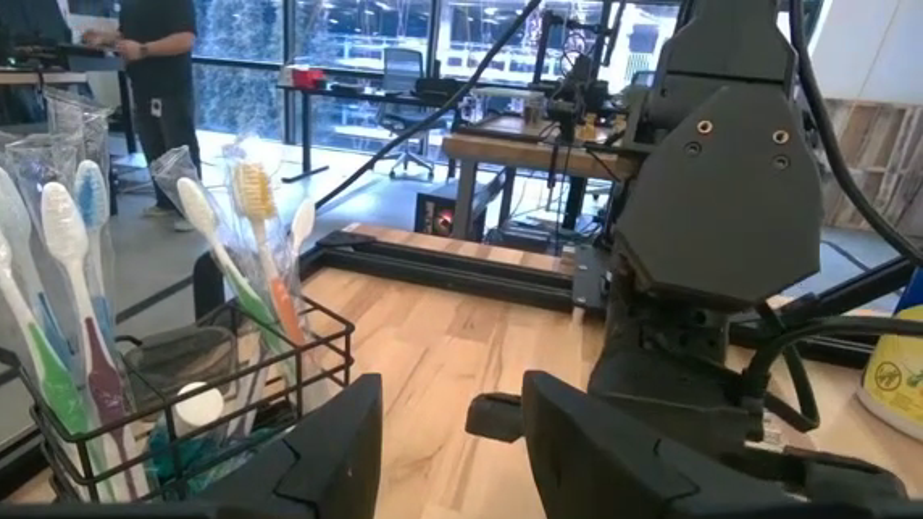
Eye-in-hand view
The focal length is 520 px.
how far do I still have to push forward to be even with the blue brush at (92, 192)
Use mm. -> 140 millimetres
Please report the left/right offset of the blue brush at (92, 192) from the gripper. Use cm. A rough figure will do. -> Left by 15 centimetres
